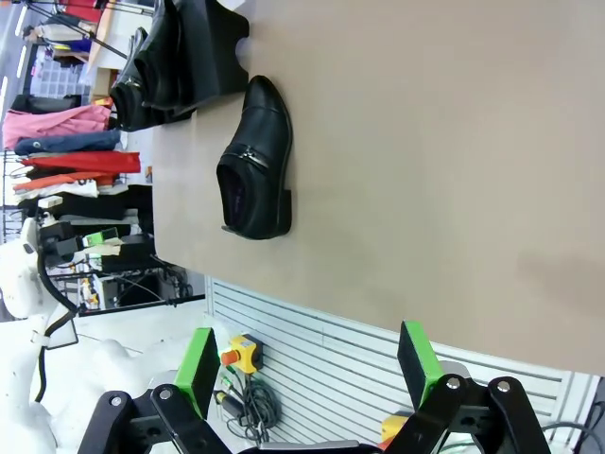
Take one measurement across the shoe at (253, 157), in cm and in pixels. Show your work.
Real size ≈ 10.2 cm
Edge pixels: (221, 157), (287, 157)
Size in pixels = 287 - 221 = 66 px
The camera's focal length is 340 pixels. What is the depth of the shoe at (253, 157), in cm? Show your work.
Distance from the camera = focal length · real size / size in pixels = 340 · 10.2 / 66 = 52.5 cm
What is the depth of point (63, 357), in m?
0.883
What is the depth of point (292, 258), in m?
0.544
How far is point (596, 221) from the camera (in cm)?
23.4
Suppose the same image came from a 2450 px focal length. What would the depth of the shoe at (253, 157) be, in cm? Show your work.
Distance from the camera = focal length · real size / size in pixels = 2450 · 10.2 / 66 = 378.6 cm
